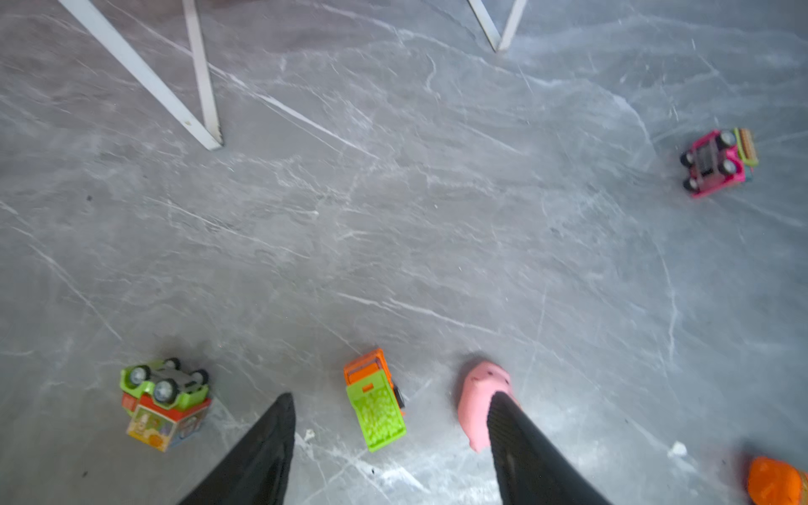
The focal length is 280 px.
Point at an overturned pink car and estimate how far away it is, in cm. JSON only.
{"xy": [716, 161], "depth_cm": 21.8}
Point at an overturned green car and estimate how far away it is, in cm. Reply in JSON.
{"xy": [164, 394], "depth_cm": 17.4}
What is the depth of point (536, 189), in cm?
23.9
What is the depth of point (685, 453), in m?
0.189
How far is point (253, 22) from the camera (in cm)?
29.3
